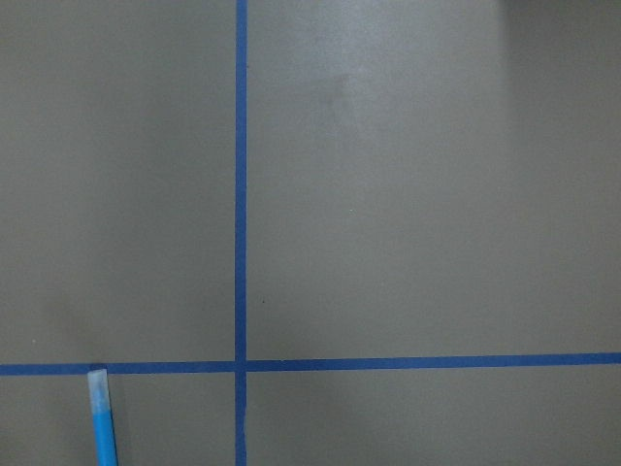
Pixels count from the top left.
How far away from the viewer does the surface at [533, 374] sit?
40.3 centimetres.
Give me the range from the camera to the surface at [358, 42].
41.5 centimetres.
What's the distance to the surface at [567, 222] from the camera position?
40.8 centimetres.
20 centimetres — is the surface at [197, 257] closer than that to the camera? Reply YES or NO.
NO.
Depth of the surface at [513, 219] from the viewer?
40.8 centimetres.
